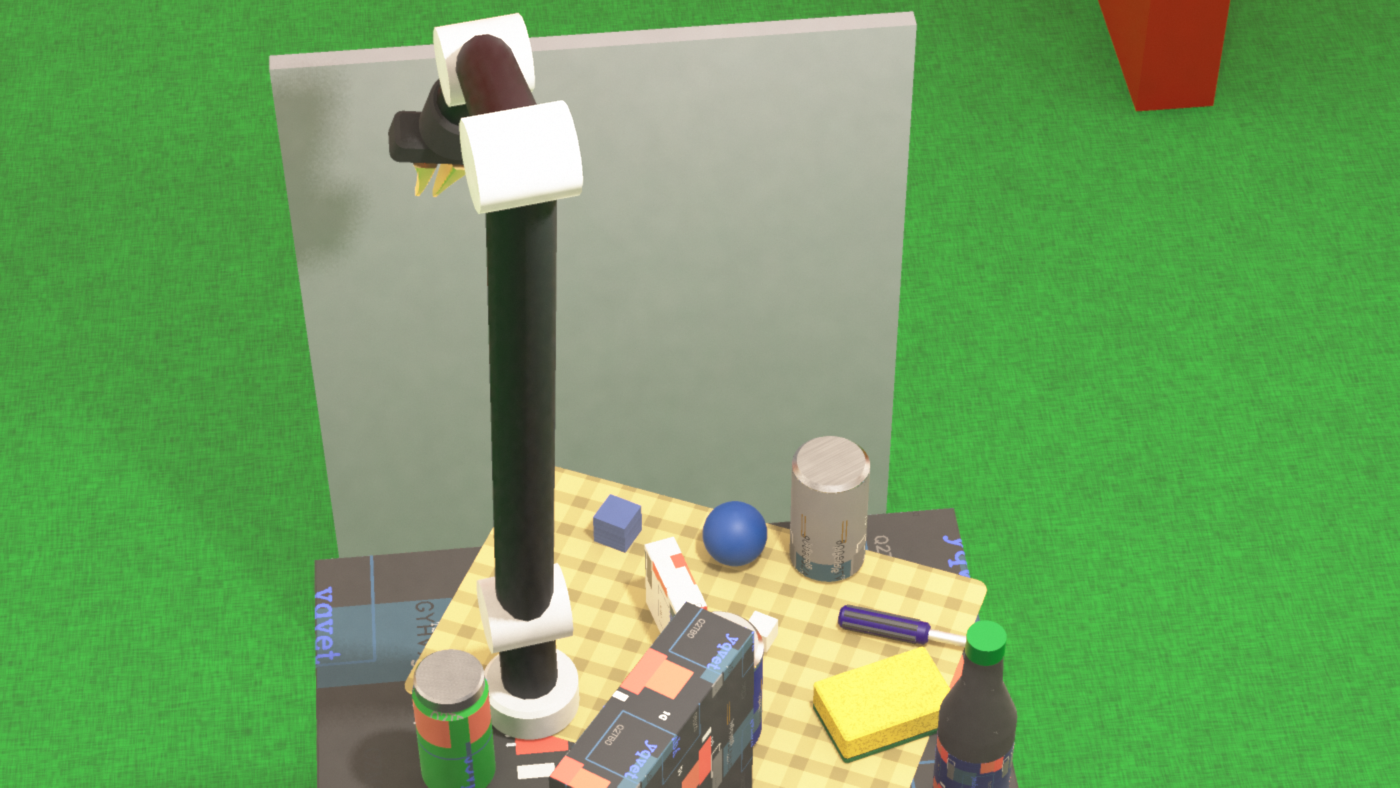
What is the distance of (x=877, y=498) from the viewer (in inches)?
118.24

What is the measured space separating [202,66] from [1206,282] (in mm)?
1415

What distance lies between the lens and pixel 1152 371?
11.390ft

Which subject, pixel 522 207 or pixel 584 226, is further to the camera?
pixel 584 226

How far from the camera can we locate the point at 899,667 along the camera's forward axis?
232.3 cm

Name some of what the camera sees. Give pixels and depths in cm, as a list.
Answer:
- screwdriver [893,626]: 237.3 cm
- jar [453,721]: 219.4 cm

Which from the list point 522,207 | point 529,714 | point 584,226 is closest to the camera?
point 522,207

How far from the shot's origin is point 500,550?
7.050 feet

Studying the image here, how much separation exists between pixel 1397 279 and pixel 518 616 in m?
1.75

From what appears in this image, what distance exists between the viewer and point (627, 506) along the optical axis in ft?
8.05

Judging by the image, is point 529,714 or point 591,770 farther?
point 529,714

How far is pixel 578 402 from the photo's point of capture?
285.3 cm

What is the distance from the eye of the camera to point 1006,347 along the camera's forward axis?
3.50 m

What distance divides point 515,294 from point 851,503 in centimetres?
58.1

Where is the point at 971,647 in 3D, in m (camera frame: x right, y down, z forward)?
(0.202, 0.188, 2.084)

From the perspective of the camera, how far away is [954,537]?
2.47 meters

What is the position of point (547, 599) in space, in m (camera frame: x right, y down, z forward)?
(-0.120, 0.162, 2.214)

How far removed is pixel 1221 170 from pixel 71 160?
1540mm
